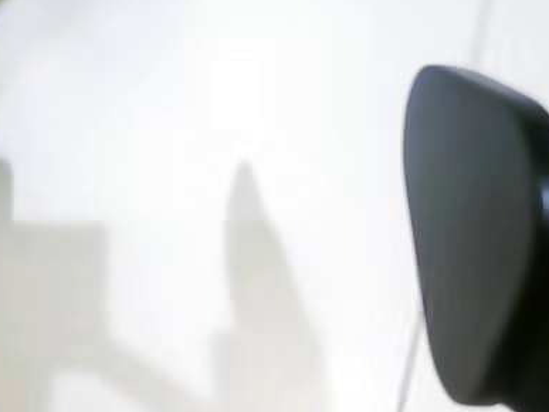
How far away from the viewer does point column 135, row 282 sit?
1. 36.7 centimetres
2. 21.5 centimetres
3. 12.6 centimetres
2
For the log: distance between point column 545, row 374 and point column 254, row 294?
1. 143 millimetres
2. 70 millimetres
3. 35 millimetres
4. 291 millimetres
1
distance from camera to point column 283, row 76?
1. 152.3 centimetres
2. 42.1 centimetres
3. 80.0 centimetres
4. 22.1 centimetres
4
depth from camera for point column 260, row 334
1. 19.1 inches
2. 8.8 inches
2
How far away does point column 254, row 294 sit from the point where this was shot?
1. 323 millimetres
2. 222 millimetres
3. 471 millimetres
2
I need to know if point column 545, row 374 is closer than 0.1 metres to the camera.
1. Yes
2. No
1
